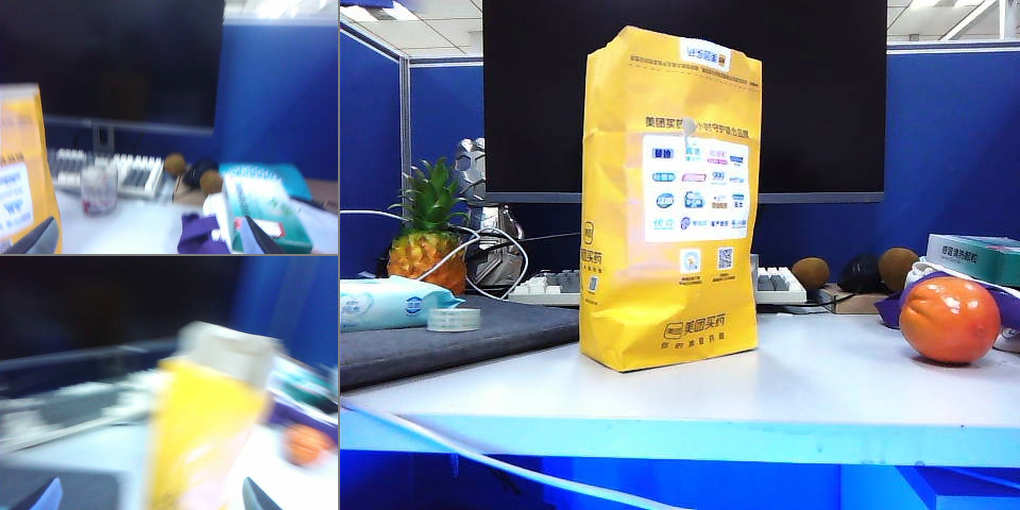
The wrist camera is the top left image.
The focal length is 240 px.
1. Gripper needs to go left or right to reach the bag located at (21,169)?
left
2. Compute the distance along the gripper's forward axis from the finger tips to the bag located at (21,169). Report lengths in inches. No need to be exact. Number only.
6
